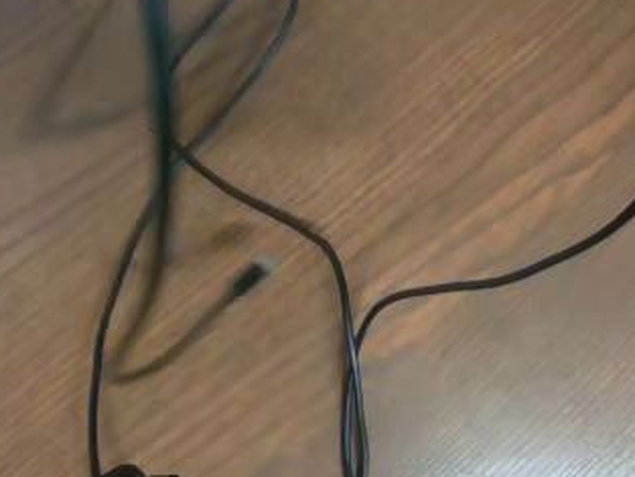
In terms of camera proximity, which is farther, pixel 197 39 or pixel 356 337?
pixel 197 39

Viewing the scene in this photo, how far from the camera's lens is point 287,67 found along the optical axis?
424 millimetres

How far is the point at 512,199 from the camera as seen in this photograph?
394 mm

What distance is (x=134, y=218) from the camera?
1.375 feet

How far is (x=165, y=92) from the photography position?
1.409 ft

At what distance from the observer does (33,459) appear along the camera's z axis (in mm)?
403

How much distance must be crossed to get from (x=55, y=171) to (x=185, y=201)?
80 millimetres

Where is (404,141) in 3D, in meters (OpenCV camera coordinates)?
(0.055, -0.060, 0.408)

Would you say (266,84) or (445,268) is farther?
(266,84)

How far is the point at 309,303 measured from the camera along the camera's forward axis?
39.8 cm

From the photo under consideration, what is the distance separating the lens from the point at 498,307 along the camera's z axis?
1.263 feet

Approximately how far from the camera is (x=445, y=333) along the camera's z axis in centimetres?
38.6

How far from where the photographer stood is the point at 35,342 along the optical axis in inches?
16.30

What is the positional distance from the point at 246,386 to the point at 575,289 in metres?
0.205

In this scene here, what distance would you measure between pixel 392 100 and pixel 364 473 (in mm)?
226

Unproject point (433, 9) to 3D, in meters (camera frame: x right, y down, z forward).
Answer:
(0.074, -0.145, 0.419)

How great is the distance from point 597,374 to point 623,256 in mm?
74

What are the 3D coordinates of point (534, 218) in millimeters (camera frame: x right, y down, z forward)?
(133, -13, 391)

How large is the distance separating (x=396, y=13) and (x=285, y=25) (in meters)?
0.070

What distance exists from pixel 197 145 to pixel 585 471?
0.305m

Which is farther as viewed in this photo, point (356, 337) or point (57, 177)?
point (57, 177)
